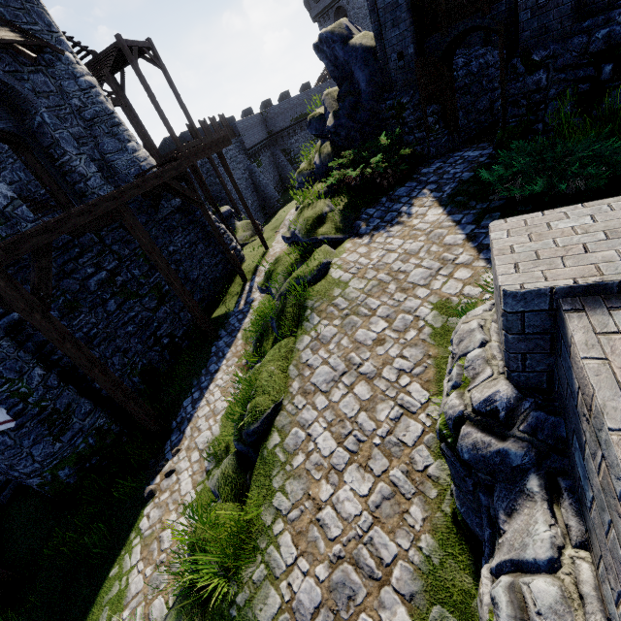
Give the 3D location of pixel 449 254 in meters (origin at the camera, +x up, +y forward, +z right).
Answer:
(1.12, 6.23, 2.80)

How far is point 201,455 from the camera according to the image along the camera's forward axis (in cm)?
757

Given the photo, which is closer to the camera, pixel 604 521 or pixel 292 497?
pixel 604 521

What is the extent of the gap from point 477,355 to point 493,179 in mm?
4786

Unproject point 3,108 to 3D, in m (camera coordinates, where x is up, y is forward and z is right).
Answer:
(6.65, 10.21, -10.10)

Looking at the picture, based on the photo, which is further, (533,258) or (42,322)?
(42,322)

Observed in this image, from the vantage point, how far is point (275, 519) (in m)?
4.47

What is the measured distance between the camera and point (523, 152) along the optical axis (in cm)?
557

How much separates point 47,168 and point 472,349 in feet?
48.5

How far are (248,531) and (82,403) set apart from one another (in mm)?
6782

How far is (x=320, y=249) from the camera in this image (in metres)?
8.59

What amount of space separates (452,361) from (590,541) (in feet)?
5.48

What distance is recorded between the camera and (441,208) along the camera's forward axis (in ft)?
24.8

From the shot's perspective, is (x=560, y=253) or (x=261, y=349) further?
(x=261, y=349)

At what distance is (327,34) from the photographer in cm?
1091

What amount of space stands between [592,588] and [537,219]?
2294mm

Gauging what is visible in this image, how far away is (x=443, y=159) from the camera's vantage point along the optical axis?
371 inches

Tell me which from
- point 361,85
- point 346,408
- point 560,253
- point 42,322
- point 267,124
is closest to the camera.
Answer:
point 560,253

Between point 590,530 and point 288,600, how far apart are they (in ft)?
12.0

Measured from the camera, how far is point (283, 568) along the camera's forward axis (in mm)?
4043

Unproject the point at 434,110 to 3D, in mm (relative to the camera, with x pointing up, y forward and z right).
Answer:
(5979, 9266, 3692)

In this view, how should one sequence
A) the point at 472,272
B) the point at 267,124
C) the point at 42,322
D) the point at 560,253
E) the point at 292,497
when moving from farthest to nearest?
the point at 267,124, the point at 42,322, the point at 472,272, the point at 292,497, the point at 560,253

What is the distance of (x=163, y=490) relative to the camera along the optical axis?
281 inches
